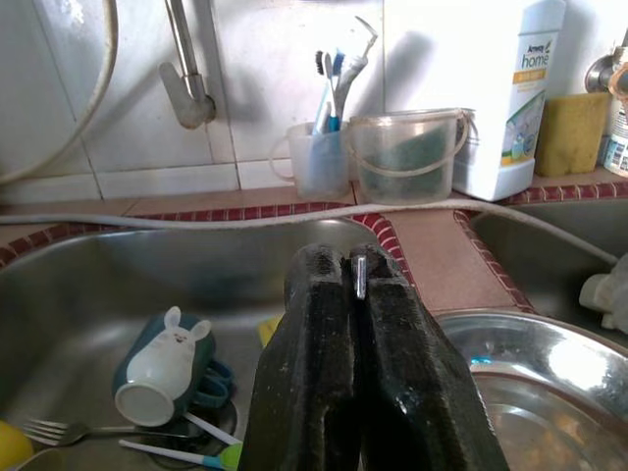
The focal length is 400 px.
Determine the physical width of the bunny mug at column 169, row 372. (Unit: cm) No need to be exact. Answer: 10
